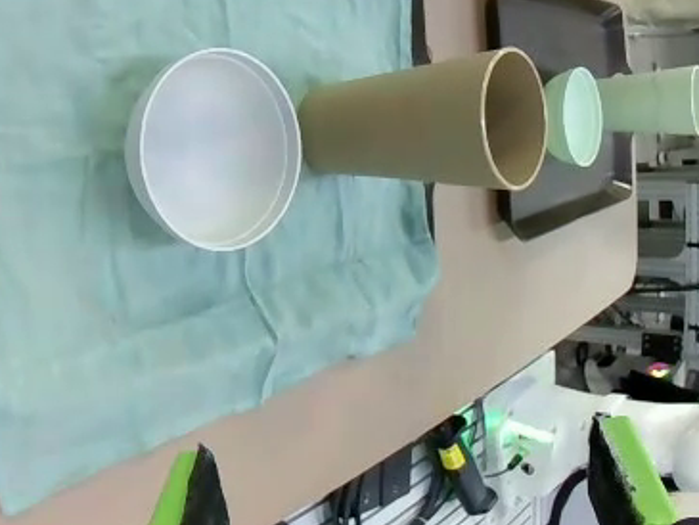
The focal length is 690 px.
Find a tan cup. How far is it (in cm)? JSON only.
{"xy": [460, 119], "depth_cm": 39.6}
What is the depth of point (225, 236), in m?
0.414
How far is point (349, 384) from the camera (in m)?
0.609
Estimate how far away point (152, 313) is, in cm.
41.9
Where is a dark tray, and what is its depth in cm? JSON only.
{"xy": [563, 27], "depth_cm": 88.3}
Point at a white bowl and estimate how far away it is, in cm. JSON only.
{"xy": [213, 136], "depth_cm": 43.8}
